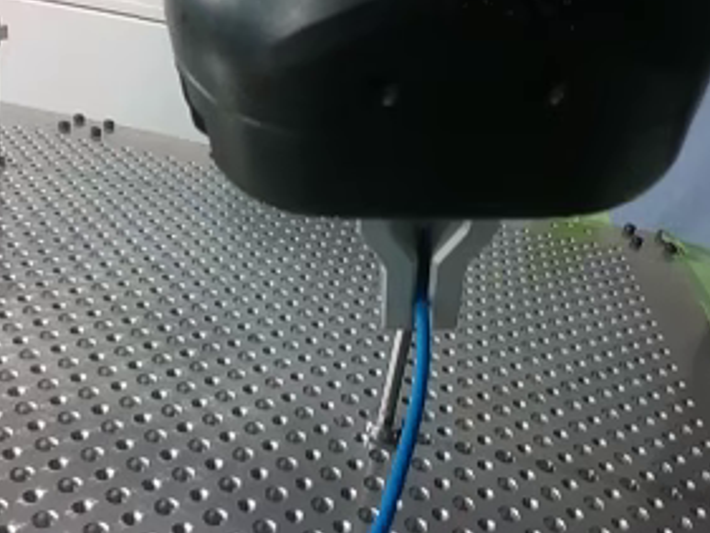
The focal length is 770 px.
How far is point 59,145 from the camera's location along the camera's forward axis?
0.67m

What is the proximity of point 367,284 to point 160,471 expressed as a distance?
230 mm

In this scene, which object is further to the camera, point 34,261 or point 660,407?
point 34,261

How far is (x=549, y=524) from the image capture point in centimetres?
33.5

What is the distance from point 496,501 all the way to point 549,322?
196 mm

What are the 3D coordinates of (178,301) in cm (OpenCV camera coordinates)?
(-10.5, 2.1, 45.7)

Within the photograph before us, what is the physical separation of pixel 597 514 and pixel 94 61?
1077 millimetres

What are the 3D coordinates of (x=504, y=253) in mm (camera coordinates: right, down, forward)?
(118, -10, 608)

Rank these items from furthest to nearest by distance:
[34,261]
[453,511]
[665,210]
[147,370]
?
[665,210]
[34,261]
[147,370]
[453,511]

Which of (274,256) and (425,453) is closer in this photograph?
(425,453)

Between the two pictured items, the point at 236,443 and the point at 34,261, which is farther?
the point at 34,261

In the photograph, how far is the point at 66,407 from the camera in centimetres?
35.1

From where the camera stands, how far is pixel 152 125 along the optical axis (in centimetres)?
121.5

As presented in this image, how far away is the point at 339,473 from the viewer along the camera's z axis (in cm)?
34.0

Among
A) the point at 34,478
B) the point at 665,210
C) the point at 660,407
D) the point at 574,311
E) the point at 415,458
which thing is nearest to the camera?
the point at 34,478

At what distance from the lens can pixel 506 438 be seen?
1.266ft

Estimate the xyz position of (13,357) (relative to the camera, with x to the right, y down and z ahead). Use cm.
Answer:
(-16.8, 4.5, 37.9)

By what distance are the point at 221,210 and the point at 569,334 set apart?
277 mm

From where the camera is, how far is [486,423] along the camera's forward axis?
0.39m

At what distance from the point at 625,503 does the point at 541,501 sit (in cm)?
4.1

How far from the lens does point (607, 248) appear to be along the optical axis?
0.66 meters

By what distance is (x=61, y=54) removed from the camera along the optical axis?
1.19m

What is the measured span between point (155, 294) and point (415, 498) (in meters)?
0.21
